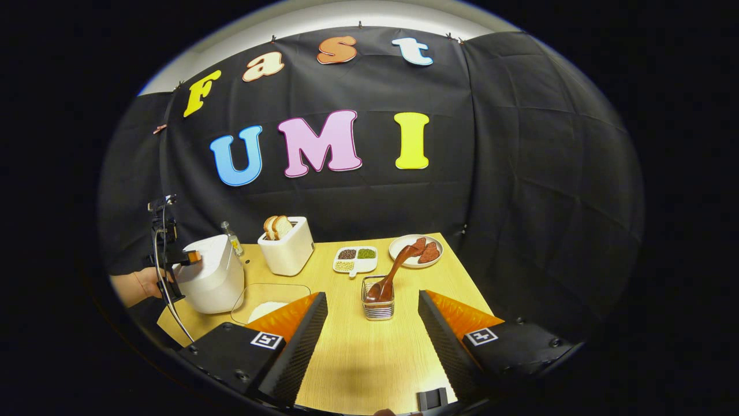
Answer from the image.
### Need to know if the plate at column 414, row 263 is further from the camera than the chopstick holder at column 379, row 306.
Yes

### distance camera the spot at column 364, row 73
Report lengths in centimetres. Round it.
61

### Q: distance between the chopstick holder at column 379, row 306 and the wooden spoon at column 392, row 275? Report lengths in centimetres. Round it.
9

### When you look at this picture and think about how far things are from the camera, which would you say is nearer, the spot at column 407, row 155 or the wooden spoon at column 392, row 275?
wooden spoon at column 392, row 275

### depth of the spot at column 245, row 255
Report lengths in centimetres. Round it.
71

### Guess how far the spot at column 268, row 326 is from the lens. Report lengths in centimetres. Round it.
8

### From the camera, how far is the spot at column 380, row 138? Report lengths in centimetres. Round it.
74

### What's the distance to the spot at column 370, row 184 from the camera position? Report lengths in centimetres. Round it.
82

